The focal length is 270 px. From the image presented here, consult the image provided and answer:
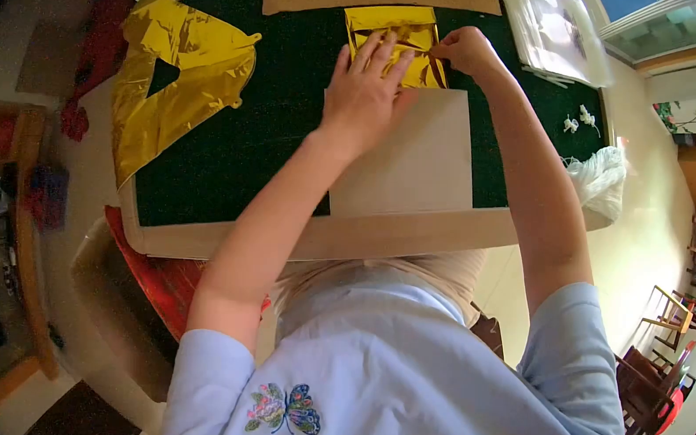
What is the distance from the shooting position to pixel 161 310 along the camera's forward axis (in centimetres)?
36.1

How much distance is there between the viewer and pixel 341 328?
28.7 cm

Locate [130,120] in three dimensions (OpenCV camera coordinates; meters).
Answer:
(-0.353, -0.160, 0.312)

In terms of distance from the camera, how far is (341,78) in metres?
0.268

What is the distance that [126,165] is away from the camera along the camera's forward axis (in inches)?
12.64

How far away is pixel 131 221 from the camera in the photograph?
0.332 m

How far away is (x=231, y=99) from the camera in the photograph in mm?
319

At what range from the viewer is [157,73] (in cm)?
30.5

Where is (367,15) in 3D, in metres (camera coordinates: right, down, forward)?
(0.024, -0.275, 0.292)

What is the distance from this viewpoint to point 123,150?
0.318 metres

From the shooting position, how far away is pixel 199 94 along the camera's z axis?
316 millimetres
